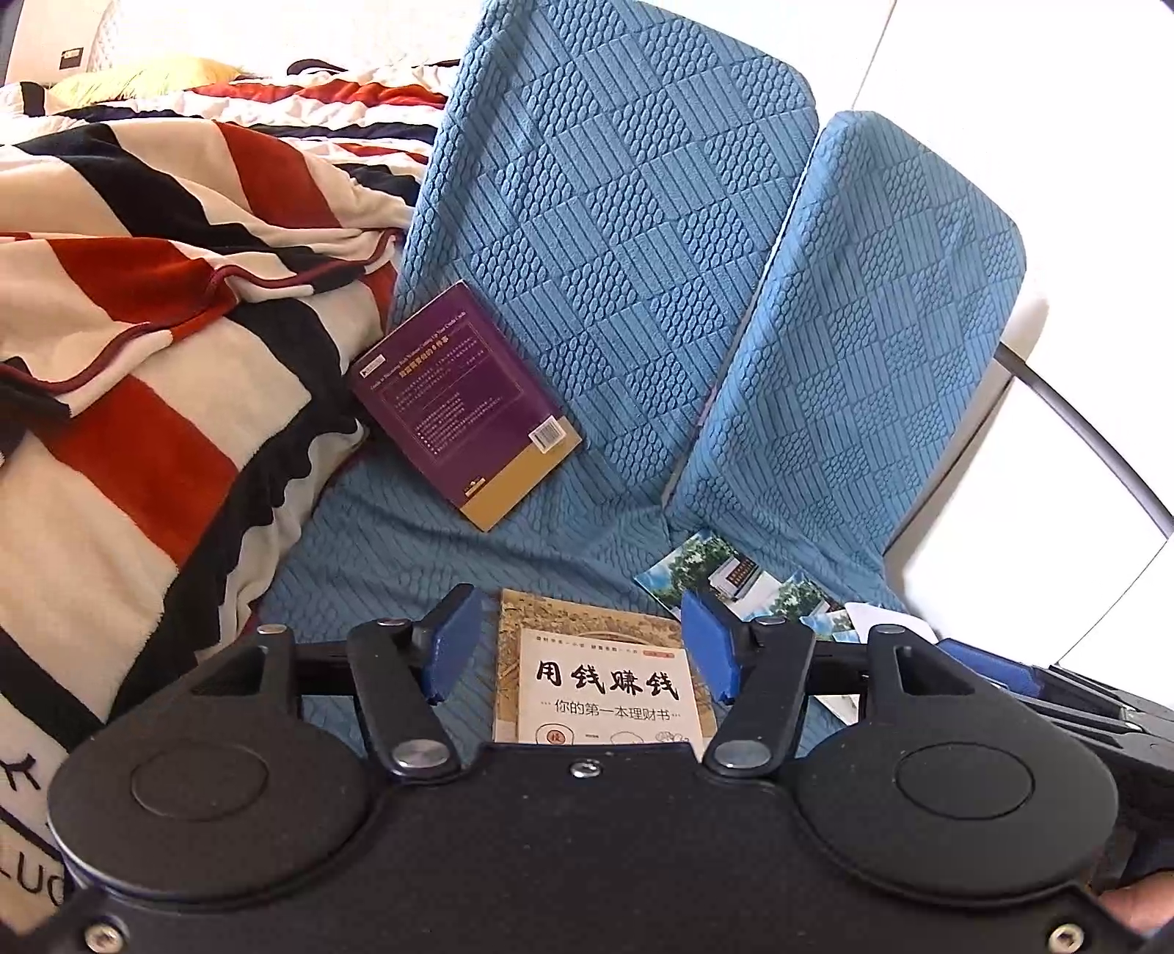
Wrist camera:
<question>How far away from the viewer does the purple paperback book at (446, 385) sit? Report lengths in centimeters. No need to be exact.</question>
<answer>56 cm.</answer>
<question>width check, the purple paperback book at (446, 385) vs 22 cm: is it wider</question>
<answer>No.</answer>
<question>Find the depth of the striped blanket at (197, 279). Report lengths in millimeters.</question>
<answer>354 mm.</answer>
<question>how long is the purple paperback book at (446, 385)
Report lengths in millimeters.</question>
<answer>227 mm.</answer>
